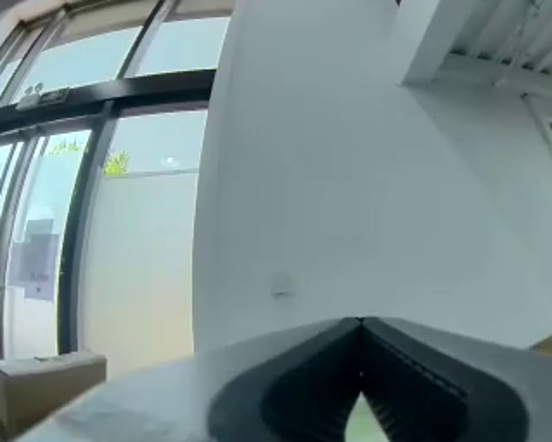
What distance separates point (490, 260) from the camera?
From the look of it, point (490, 260) is 39.4 inches from the camera.
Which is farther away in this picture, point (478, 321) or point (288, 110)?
Of point (478, 321) and point (288, 110), the more remote from the camera is point (288, 110).
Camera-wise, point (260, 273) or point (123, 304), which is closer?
Comparing point (260, 273) with point (123, 304), the nearer to the camera is point (260, 273).
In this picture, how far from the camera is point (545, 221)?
The camera is separated from point (545, 221) by 39.2 inches.
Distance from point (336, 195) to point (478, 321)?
The direct distance between point (478, 321) and point (336, 195) works out to 35.7 inches.
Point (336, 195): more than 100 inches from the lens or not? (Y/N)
N
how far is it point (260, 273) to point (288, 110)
From point (260, 273) to point (288, 110) it is 33.6 inches.
